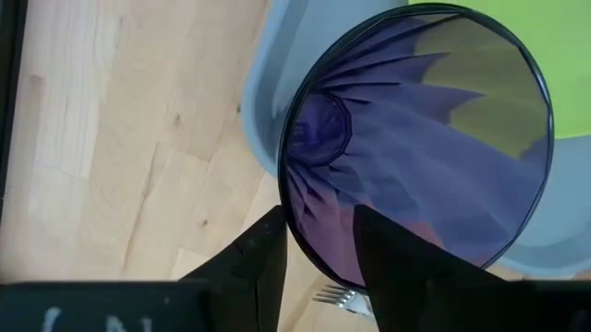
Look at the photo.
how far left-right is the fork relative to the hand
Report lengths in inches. Right by 1.2 inches
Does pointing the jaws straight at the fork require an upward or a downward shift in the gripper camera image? Down
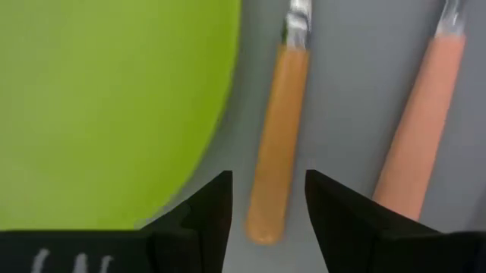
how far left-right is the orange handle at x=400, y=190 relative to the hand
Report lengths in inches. Right by 2.3 inches
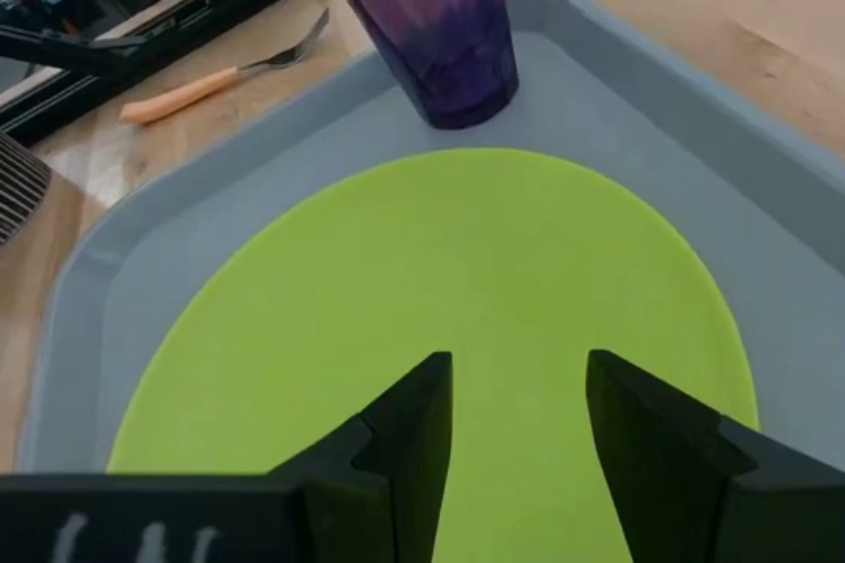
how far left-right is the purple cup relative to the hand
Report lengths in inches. Left by 1.0 inches
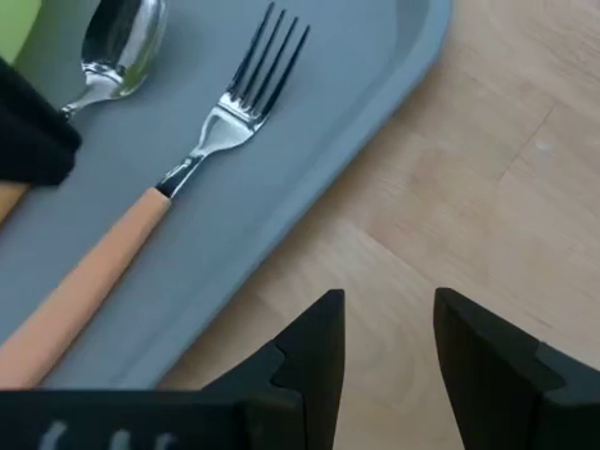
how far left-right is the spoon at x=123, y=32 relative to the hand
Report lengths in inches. Left by 4.3 inches
